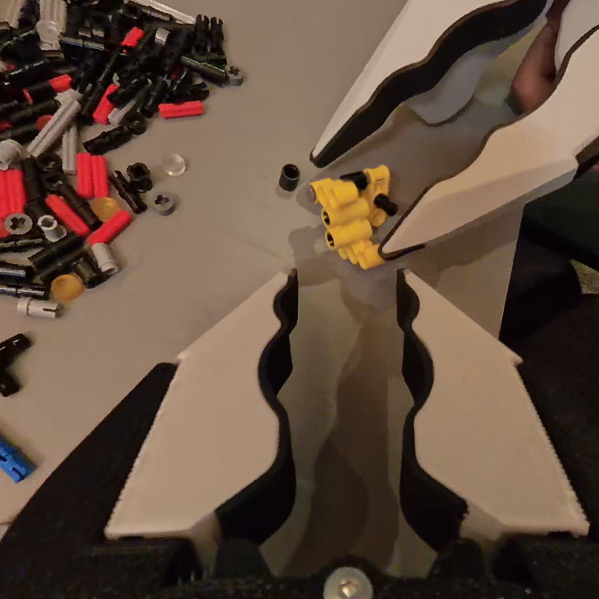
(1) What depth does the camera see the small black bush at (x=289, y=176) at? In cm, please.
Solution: approx. 17.7 centimetres
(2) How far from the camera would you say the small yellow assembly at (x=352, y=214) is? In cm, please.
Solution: approx. 15.3 centimetres
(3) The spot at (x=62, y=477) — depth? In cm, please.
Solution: approx. 7.4 centimetres
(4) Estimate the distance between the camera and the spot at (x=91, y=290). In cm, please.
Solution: approx. 15.1 centimetres
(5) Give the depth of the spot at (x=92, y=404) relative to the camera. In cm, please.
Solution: approx. 14.0 centimetres
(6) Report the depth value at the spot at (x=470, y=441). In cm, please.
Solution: approx. 7.2 centimetres
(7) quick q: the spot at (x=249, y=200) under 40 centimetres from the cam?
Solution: yes
